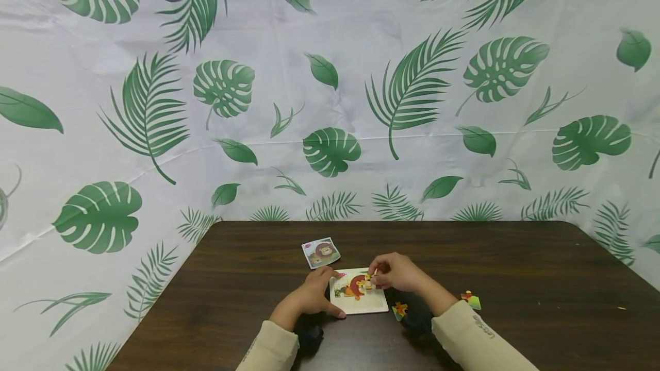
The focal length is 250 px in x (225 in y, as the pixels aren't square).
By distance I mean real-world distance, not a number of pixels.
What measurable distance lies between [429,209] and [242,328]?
0.551 meters

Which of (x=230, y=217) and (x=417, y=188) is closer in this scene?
(x=417, y=188)

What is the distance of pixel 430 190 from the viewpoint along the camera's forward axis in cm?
66.8

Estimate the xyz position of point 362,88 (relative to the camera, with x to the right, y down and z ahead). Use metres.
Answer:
(0.078, -0.241, 0.546)

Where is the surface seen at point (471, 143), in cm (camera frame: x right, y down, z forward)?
(35.3, -11.7, 60.0)

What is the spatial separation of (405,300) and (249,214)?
1.606ft

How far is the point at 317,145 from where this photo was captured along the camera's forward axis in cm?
62.5

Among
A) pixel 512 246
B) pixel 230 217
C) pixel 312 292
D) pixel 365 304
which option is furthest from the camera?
pixel 230 217

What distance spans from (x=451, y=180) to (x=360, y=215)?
0.872 feet

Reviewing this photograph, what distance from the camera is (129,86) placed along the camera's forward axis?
46.1cm

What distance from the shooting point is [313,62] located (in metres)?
0.523

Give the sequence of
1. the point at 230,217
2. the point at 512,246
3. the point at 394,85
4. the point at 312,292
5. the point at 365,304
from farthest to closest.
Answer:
the point at 230,217, the point at 512,246, the point at 394,85, the point at 365,304, the point at 312,292

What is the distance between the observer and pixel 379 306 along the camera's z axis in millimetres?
481

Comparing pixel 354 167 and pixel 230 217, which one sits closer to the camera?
pixel 354 167

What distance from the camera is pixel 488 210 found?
686 millimetres

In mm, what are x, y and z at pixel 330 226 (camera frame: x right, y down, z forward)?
(11, 129, 707)

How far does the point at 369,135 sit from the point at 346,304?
41.8 cm

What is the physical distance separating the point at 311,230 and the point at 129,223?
40.6 cm

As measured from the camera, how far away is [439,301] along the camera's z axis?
378 mm

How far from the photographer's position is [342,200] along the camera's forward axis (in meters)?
0.703

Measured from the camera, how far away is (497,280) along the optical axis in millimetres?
525

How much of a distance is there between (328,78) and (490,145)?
1.400ft

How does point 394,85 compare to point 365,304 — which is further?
point 394,85
